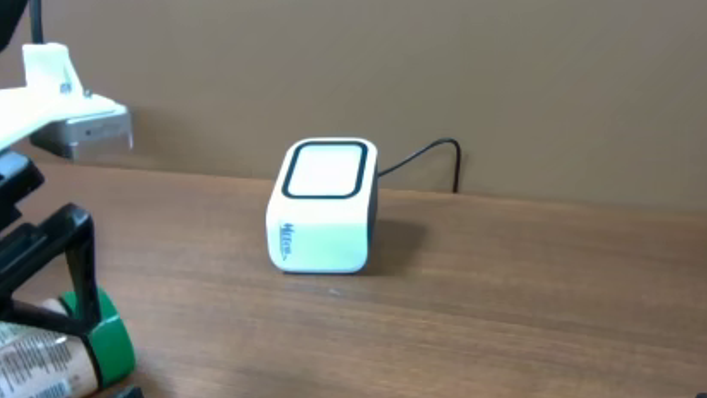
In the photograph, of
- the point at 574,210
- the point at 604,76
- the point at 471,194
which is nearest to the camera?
the point at 604,76

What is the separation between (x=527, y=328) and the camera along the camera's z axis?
40.2cm

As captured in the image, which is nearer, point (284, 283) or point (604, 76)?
point (284, 283)

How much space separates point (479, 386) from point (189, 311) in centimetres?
24.3

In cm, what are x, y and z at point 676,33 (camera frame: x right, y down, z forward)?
(30.6, -15.7, 49.7)

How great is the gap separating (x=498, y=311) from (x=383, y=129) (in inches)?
11.34

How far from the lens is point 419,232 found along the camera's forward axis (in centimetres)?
56.0

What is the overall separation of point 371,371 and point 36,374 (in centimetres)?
19.9

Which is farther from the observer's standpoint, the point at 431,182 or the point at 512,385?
the point at 431,182

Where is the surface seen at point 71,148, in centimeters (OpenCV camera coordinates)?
(-15.4, -2.8, 32.7)

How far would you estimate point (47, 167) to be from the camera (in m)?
0.822

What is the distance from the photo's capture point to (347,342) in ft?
1.337

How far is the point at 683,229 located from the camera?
521 millimetres

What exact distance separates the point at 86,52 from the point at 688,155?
0.724 m

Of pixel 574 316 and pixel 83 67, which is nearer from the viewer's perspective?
pixel 574 316

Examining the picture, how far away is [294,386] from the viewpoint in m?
0.371

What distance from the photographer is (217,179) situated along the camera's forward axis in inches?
28.93

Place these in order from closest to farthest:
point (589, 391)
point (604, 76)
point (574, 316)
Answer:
point (589, 391) < point (574, 316) < point (604, 76)

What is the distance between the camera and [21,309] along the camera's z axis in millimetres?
291

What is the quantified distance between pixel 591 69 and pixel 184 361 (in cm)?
45.3

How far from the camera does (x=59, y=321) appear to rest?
1.028 feet

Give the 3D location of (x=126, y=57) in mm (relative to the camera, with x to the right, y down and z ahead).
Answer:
(-279, -175, 730)

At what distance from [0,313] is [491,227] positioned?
41.4 centimetres
